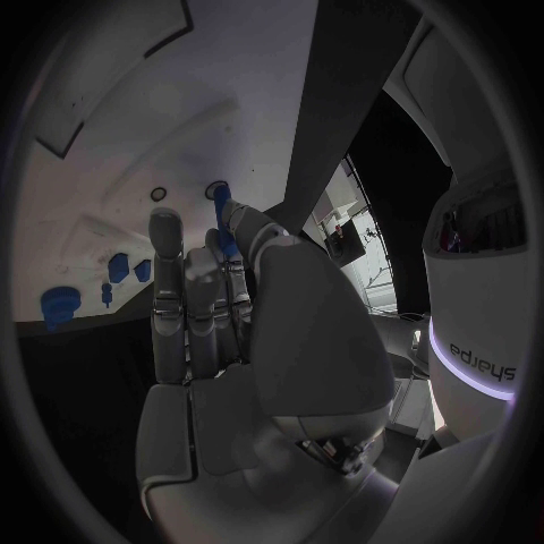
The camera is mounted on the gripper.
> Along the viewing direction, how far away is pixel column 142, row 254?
Its depth is about 13.5 cm.
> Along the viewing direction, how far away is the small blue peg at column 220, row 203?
Its depth is about 11.7 cm.
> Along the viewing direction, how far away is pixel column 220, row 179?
Its depth is about 12.0 cm.
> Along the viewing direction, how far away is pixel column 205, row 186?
Its depth is about 11.6 cm.
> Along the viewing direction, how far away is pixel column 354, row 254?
Its depth is about 155.2 cm.
